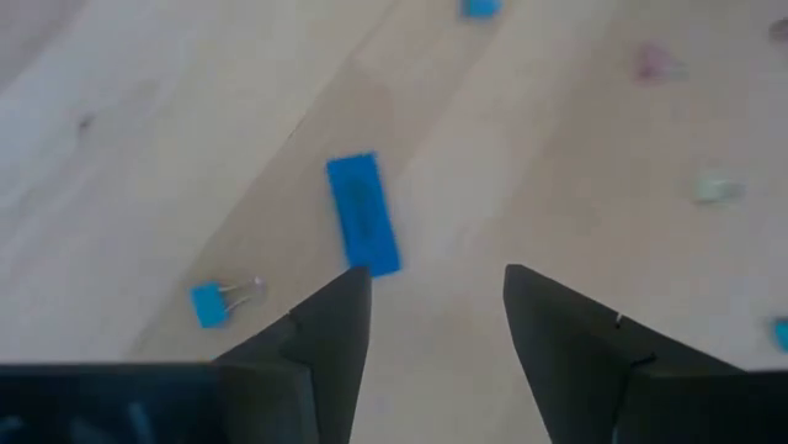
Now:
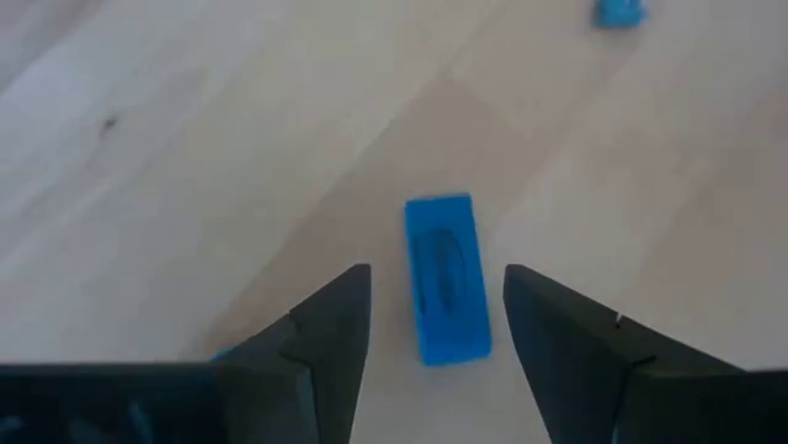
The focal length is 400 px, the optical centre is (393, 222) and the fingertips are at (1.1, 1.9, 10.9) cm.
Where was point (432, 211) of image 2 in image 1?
[347, 168]
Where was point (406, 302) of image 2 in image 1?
[334, 235]
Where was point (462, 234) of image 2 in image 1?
[370, 183]
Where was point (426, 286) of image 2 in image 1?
[348, 223]
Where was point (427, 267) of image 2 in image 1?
[345, 208]
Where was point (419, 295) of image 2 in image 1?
[343, 230]
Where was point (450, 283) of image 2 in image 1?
[365, 218]
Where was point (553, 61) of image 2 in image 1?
[434, 46]
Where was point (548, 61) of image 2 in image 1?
[430, 46]
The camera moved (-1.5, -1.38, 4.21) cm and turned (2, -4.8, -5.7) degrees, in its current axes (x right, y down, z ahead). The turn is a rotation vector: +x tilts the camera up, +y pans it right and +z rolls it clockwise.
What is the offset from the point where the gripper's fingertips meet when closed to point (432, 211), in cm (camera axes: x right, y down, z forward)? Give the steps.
Same point in image 1: (347, 168)
Lens distortion: small
Without the rotation = (347, 168) rotated by (-2, 4.8, 5.7) degrees = (386, 180)
Shift in x = 386 - 432 = -46 px
Pixels from centre = 386 - 393 = -7 px
Depth = (focal length * move right - pixels from centre * move ahead) / shift = (400 * (-1.5) - (-7) * 4.21) / (-46) = (-600 - (-29.47)) / (-46) = -570.53 / (-46) = 12.4 cm
Right of the camera = (x - centre x) * depth / focal length = (432 - 393) * 12.4 / 400 = 1.2 cm
Down from the camera = (y - centre y) * depth / focal length = (211 - 222) * 12.4 / 400 = -0.3 cm
From the fingertips = (right, down, depth) - fingertips = (1.2, -0.3, 12.4) - (1.1, 1.9, 10.9) = (0.1, -2.2, 1.5) cm
Would the fingertips close on that exact spot? no
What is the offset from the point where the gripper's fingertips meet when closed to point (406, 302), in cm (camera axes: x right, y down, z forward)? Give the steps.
Same point in image 1: (334, 235)
Lens distortion: small
Without the rotation = (334, 235) rotated by (-2, 4.8, 5.7) degrees = (366, 245)
Shift in y = 245 - 302 = -57 px
Pixels from centre = 245 - 222 = 23 px
Depth = (focal length * move down - pixels from centre * move ahead) / shift = (400 * (-1.38) - 23 * 4.21) / (-57) = (-552 - 96.83) / (-57) = -648.83 / (-57) = 11.4 cm
Right of the camera = (x - centre x) * depth / focal length = (406 - 393) * 11.4 / 400 = 0.4 cm
Down from the camera = (y - centre y) * depth / focal length = (302 - 222) * 11.4 / 400 = 2.3 cm
From the fingertips = (right, down, depth) - fingertips = (0.4, 2.3, 11.4) - (1.1, 1.9, 10.9) = (-0.7, 0.4, 0.5) cm
Would the fingertips close on that exact spot? yes
